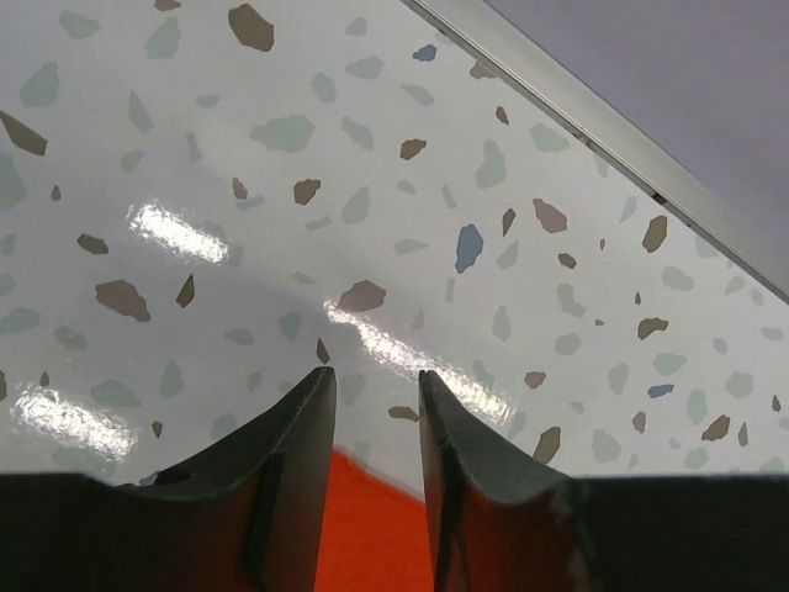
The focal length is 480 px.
How much lateral travel brings the tool tip in line with the orange cloth @ (x=374, y=543) (mm)? Number only. Count left as positive. -> 4
i need the depth for the orange cloth @ (x=374, y=543)
Use mm. Number only. -> 208
